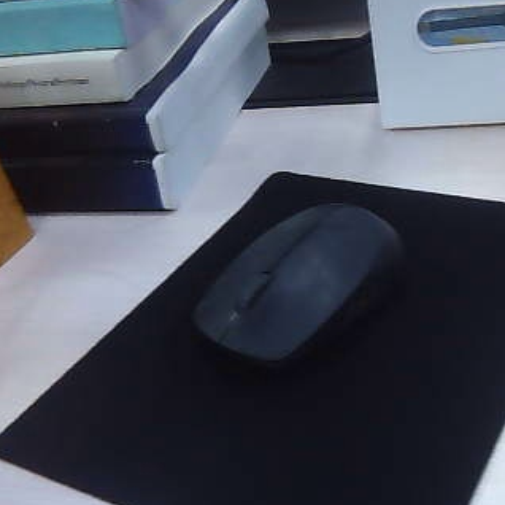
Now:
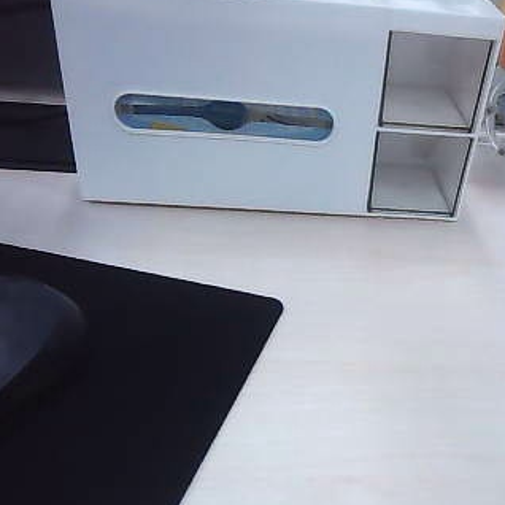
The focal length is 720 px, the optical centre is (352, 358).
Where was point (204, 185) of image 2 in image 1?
[503, 99]
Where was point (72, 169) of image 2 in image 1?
[373, 98]
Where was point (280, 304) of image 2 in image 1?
out of view
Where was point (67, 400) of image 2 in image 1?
[389, 321]
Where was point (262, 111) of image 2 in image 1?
out of view
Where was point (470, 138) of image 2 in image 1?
out of view
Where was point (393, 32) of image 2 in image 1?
out of view
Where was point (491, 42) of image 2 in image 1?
out of view
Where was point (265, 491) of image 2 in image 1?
out of view
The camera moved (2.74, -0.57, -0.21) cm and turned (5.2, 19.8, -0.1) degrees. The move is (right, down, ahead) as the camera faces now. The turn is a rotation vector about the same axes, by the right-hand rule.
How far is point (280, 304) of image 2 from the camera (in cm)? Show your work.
In image 1: out of view, so can't triangulate
Depth: about 36.9 cm
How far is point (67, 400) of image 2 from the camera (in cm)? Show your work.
In image 1: (389, 321)
Lens distortion: small
Without the rotation = (389, 321) rotated by (-5.2, -19.8, 0.1) degrees = (134, 387)
Parallax in x = 134 - 67 = 67 px
Pixels from centre = 134 - 352 = -218 px
Depth = (focal length * move right - pixels from centre * move ahead) / parallax = (720 * 2.74 - (-218) * (-0.21)) / 67 = (1972.8 - 45.78) / 67 = 1927.02 / 67 = 28.8 cm
